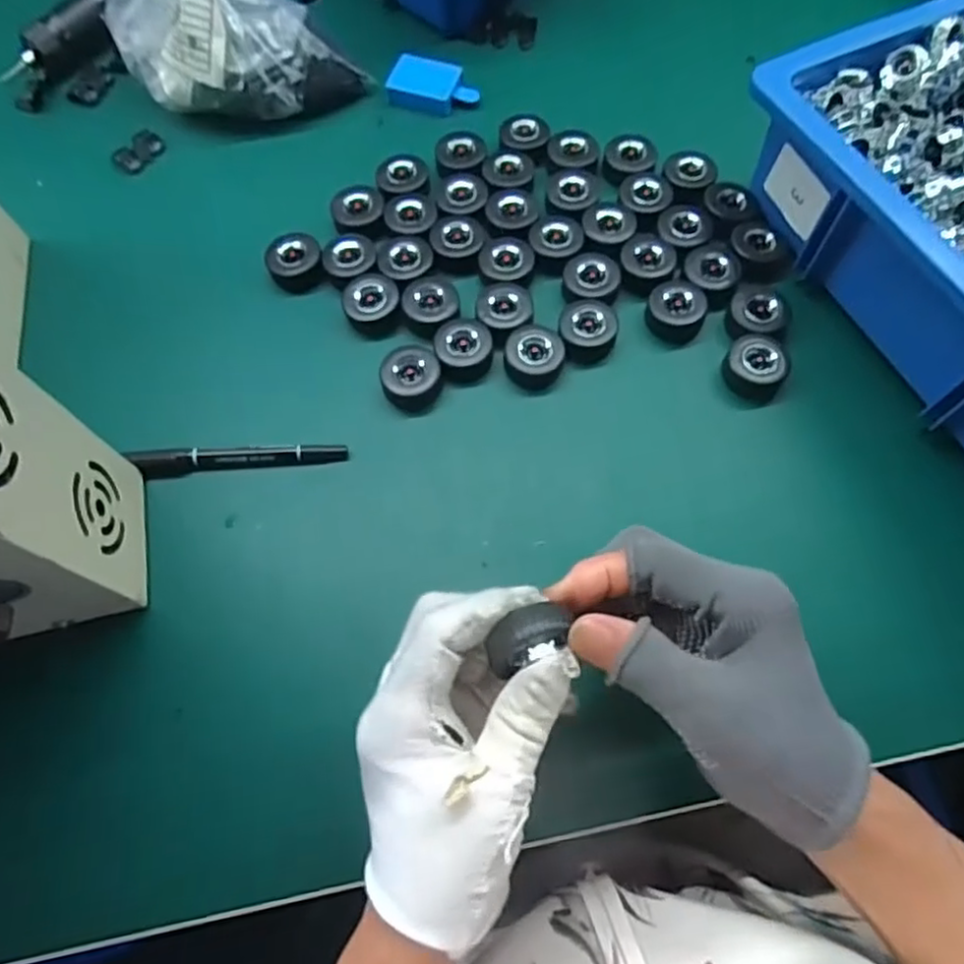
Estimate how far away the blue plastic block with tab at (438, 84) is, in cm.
52.9
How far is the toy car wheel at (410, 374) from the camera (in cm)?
43.0
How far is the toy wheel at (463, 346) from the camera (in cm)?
43.7
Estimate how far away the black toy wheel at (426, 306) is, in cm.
44.8
